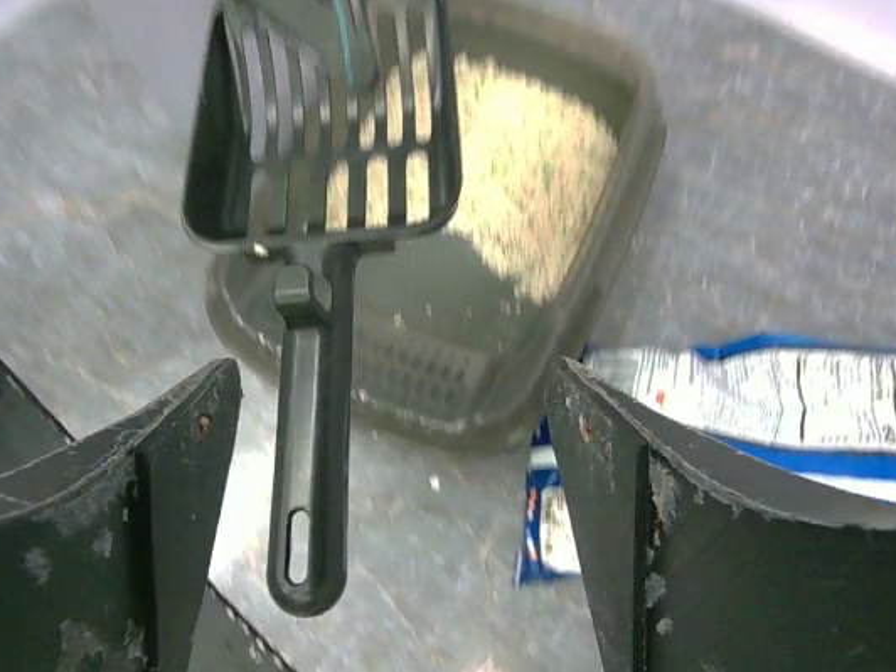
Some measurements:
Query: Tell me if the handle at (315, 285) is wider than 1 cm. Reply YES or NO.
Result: YES
